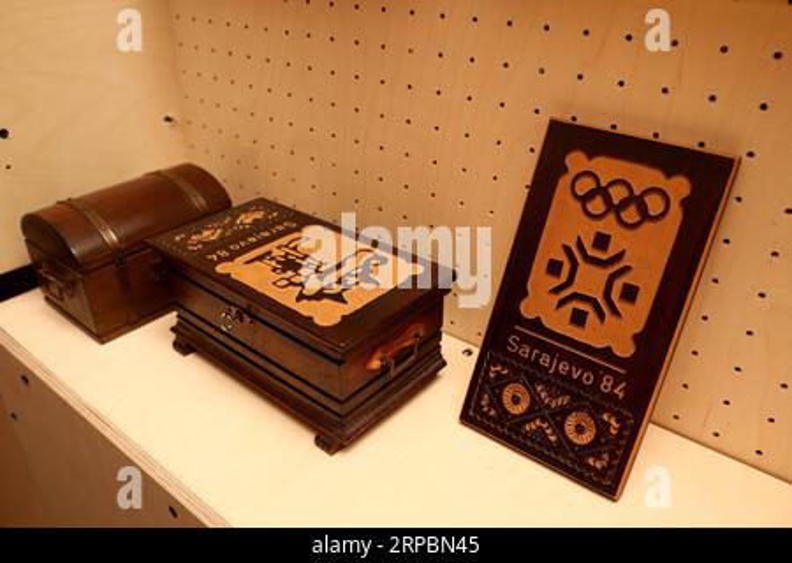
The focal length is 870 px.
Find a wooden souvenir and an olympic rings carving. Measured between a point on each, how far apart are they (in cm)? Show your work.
Wooden souvenir: at (595, 299), depth ≈ 65.6 cm
Olympic rings carving: at (620, 199), depth ≈ 64.1 cm
Offset across the image ≈ 7.6 cm
Depth offset = 65.6 − 64.1 = 1.5 cm
Distance = √(offset across the image² + depth offset²) = √(7.6² + 1.5²) = 7.7 cm
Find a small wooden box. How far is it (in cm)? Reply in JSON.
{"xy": [305, 315], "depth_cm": 68.7}
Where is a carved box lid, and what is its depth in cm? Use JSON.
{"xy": [305, 273], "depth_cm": 74.7}
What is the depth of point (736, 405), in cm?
66.8
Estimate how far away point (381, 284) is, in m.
0.730
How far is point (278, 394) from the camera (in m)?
0.738
